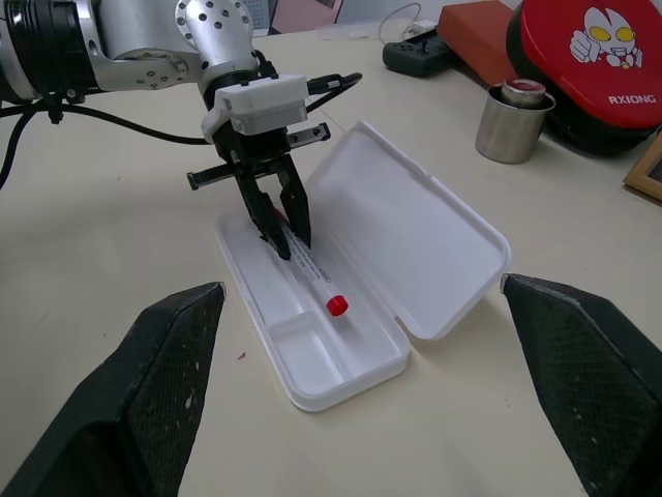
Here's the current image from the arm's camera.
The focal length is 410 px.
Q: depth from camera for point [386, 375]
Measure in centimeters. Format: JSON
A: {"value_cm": 26.9}
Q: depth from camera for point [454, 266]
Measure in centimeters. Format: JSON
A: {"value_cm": 26.4}
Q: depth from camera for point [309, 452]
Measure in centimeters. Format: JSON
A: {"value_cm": 23.4}
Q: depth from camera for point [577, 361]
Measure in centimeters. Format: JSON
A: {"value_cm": 7.2}
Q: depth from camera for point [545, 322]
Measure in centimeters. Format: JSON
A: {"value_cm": 8.3}
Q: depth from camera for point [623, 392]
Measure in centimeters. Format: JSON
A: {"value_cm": 6.1}
